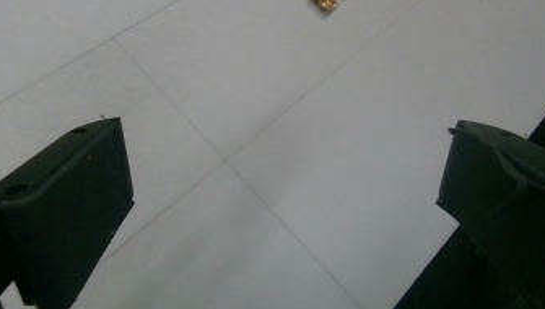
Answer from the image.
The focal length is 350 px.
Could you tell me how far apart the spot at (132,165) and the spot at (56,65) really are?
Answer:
Roughly 0.068 m in a straight line.
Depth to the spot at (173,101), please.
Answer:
Maybe 0.182 m.
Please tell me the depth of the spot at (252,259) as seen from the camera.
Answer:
The spot at (252,259) sits about 0.160 m away.
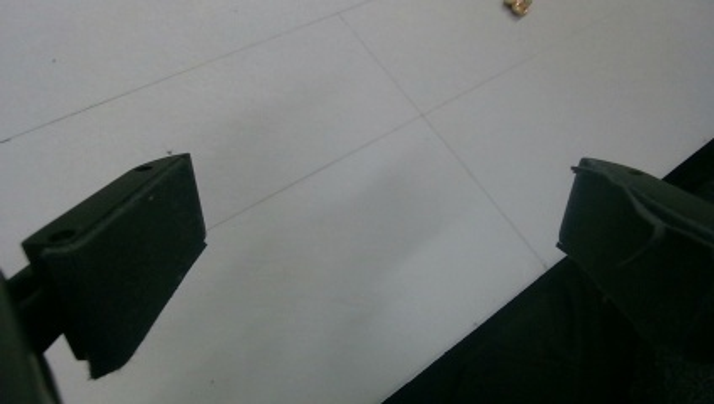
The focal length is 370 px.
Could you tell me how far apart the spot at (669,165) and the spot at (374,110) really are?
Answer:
Roughly 0.181 m in a straight line.
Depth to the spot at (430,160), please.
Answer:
Maybe 0.199 m.
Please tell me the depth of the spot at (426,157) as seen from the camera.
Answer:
The spot at (426,157) sits about 0.200 m away.
